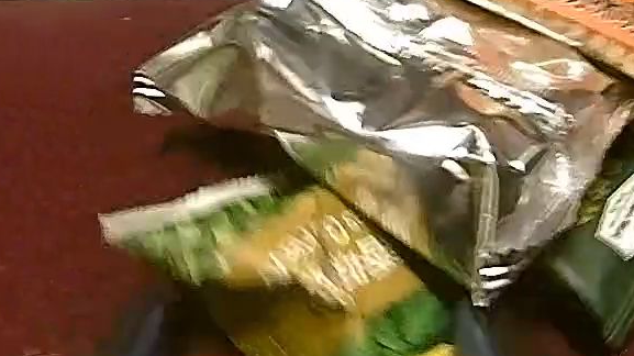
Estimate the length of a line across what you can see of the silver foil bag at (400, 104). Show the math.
True span ≈ 7.3 cm
Edge pixels: (233, 9), (576, 205)
Span in pixels = √((576 − 233)² + (205 − 9)²) = 395 px
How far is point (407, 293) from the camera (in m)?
0.112
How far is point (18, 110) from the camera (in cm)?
14.9
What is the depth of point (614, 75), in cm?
12.8
